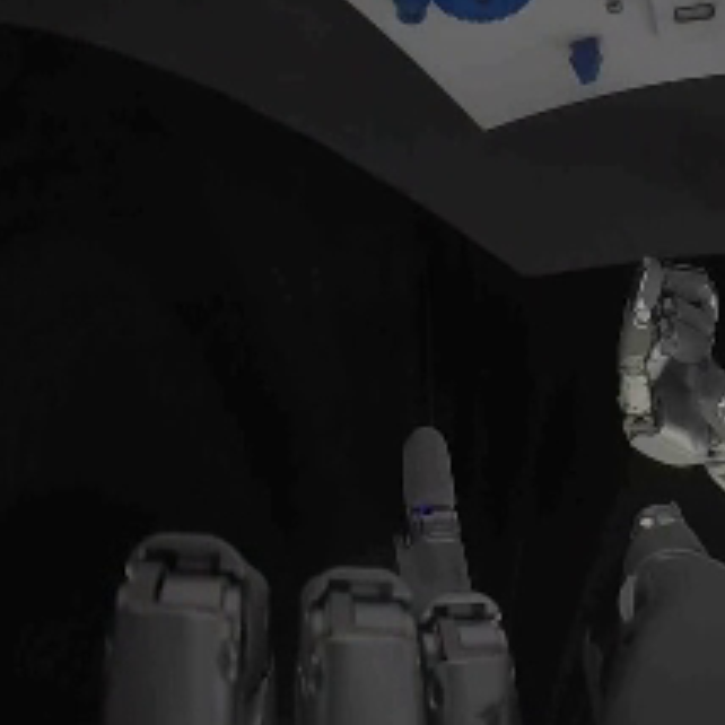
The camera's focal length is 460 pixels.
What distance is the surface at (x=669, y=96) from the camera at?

32.3 cm

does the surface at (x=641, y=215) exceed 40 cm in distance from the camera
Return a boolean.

true

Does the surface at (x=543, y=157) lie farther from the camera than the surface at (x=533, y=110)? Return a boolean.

true

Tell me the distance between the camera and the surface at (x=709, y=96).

30.4 cm

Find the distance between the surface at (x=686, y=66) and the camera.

28.1 cm

